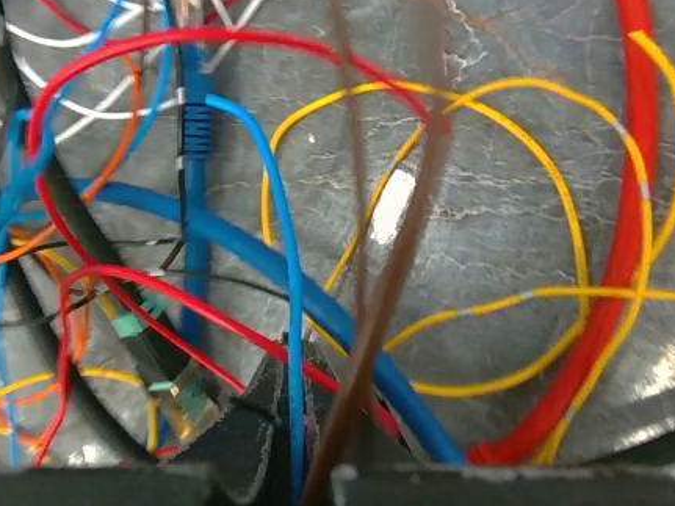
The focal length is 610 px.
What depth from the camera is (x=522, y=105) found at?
141mm

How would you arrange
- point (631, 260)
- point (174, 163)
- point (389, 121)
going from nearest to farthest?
point (631, 260) → point (389, 121) → point (174, 163)

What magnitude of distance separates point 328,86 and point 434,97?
28 millimetres

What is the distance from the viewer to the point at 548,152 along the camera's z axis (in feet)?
0.46

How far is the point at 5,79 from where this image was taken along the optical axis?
0.520ft

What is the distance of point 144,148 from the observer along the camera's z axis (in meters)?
0.18

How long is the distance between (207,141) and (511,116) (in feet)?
0.25

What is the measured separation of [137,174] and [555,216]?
116 mm

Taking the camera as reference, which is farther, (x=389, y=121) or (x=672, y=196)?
(x=389, y=121)

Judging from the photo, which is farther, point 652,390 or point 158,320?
point 158,320

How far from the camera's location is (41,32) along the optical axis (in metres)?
0.19

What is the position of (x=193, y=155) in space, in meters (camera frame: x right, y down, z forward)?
(-0.038, -0.026, 0.162)

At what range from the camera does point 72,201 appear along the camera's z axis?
150 mm

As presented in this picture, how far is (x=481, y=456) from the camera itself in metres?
0.14

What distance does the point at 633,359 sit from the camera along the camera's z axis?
0.440 feet

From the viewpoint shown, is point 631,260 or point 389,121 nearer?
point 631,260

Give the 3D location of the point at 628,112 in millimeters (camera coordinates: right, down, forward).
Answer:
(60, -29, 131)

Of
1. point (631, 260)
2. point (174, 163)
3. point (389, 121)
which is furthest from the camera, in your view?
point (174, 163)

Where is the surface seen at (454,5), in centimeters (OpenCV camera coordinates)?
(2.7, -5.8, 14.6)

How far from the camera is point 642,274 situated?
131mm

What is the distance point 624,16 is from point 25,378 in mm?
199

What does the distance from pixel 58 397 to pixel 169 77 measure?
0.353 ft

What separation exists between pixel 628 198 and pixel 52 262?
6.21 inches
